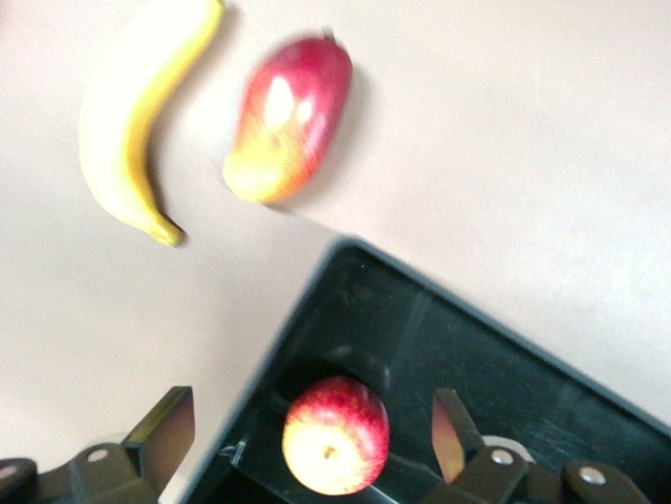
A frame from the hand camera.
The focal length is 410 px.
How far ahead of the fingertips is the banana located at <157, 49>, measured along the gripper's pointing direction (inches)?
Approximately 5.5 in
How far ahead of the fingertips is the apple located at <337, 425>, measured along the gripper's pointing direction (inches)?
Approximately 3.7 in
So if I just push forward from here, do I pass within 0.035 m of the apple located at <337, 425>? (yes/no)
No
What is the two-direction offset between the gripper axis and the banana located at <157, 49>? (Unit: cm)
11.8 cm left; 19.7 cm up
